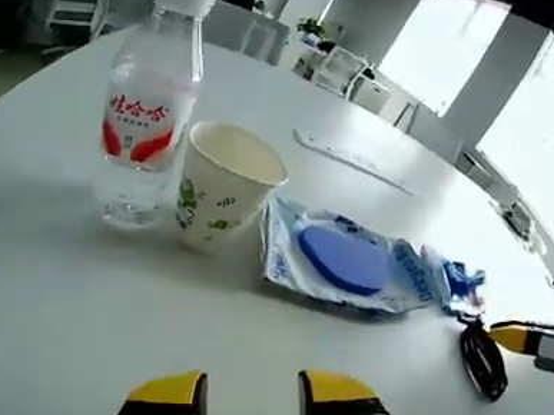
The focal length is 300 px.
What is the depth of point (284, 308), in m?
0.22
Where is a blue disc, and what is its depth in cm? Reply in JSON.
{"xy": [351, 264], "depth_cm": 27.7}
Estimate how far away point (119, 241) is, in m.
0.20
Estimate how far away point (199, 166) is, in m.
0.18
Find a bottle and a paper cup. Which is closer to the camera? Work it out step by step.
Bottle: pixel (156, 70), depth ~ 13.6 cm
Paper cup: pixel (231, 172), depth ~ 17.2 cm
Depths: 13.6 < 17.2
Closer to the camera: bottle
